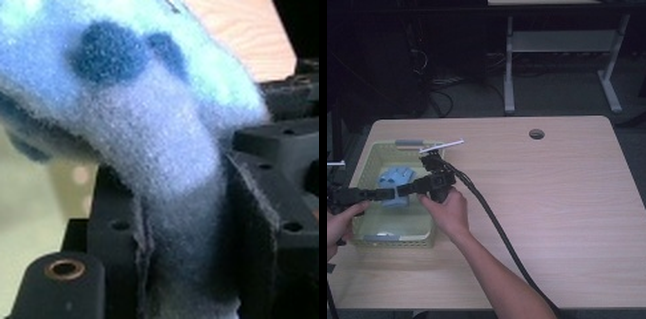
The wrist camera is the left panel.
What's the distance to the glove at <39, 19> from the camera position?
The scene depth at the glove at <39, 19> is 8.7 cm.
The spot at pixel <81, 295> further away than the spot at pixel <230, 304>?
no
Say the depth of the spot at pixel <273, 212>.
In camera coordinates, the spot at pixel <273, 212> has a depth of 7.7 cm.
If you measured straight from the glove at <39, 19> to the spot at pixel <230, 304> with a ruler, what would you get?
The distance from the glove at <39, 19> to the spot at pixel <230, 304> is 6.4 cm.
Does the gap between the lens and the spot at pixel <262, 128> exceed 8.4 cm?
yes
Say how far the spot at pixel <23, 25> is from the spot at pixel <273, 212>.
As the crow flies, the spot at pixel <23, 25> to the spot at pixel <273, 212> is 5.3 cm.
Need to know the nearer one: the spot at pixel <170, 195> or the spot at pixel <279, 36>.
In the depth comparison of the spot at pixel <170, 195> and the spot at pixel <279, 36>, the closer one is the spot at pixel <170, 195>.
